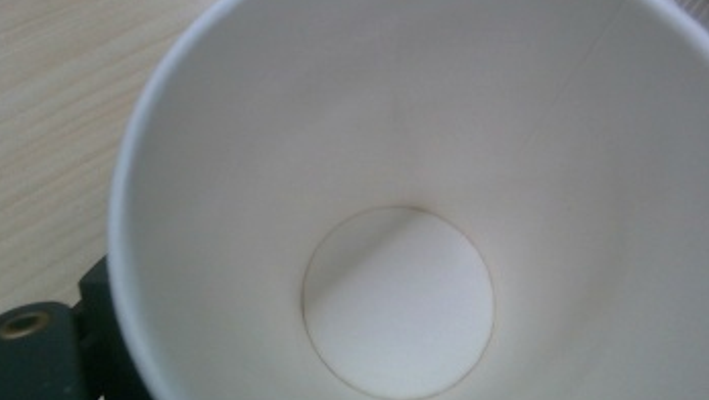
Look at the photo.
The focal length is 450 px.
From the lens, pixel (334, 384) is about 10.1 cm away.
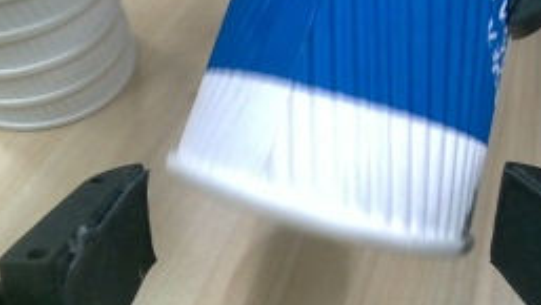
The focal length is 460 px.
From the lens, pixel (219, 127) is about 8.6 cm away.
